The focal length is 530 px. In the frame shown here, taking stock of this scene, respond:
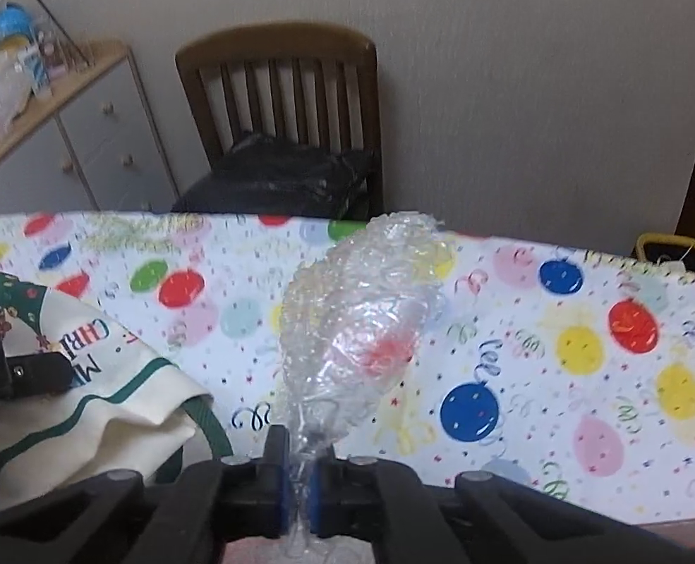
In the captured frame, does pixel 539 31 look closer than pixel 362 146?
Yes

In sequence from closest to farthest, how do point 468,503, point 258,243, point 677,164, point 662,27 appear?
1. point 468,503
2. point 258,243
3. point 662,27
4. point 677,164

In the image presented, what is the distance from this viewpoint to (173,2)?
0.971m

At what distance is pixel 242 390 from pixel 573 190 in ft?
3.340

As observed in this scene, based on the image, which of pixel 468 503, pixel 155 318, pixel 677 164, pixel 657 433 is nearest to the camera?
pixel 468 503

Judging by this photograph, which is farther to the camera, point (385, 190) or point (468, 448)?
point (385, 190)

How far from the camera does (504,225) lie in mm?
1234

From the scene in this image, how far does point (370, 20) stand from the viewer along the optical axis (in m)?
0.959

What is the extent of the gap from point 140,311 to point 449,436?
277 millimetres

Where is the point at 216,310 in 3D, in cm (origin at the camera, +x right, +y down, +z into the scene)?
(-10.7, 2.3, 42.0)

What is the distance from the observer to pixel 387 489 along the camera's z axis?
0.088m

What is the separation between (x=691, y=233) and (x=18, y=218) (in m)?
1.897

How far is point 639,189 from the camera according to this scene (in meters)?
1.086

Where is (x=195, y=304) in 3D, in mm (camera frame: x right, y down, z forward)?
(-126, 19, 426)

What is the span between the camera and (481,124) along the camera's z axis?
1.073 m

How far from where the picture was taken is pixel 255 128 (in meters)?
1.143

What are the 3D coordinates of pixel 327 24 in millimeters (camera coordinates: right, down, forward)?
(-29, -494, 921)

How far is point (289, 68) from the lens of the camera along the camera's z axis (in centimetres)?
104.3

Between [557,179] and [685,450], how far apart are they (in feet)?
3.084

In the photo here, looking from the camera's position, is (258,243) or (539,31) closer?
(258,243)

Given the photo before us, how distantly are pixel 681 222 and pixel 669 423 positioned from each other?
65.12 inches

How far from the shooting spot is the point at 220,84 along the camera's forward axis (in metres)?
1.088

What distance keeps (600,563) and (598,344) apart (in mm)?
334
